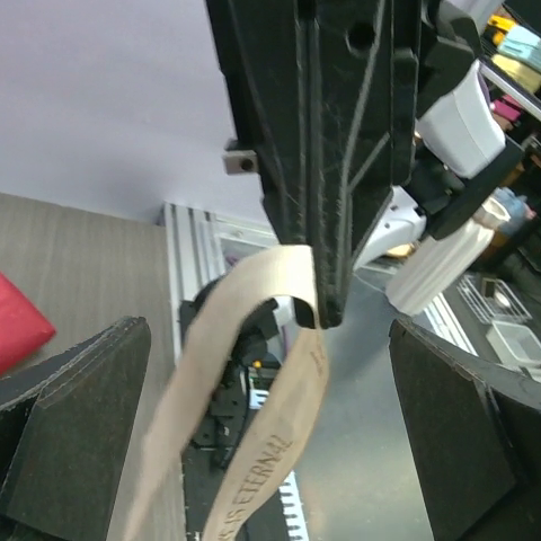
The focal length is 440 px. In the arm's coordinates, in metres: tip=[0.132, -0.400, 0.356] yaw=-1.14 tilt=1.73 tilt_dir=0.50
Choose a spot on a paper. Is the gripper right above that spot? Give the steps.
Paper: pixel (278, 271)
Spot straight below the gripper: (268, 327)
Error right in the image ~ -0.013 m (measured parallel to the ground, though from here the point appears right of the landing spot)
Error up in the image ~ -0.017 m (measured parallel to the ground, though from here the point appears above the landing spot)
Image right, in the arm's axes = (cos(yaw), sin(yaw)) = (cos(-1.14), sin(-1.14)) = (0.418, -0.909)
Image up, in the arm's axes = (-sin(yaw), cos(yaw)) = (0.909, 0.418)
Move = error right * image right + error up * image up = -0.013 * (0.418, -0.909) + (-0.017) * (0.909, 0.418) = (-0.021, 0.005) m
New position = tip + move = (0.132, -0.400) + (-0.021, 0.005) = (0.111, -0.395) m
Distance to move = sqrt((-0.021)**2 + 0.005**2) = 0.022 m
Lined up (within 0.02 m)? 0.022 >= 0.02, so no
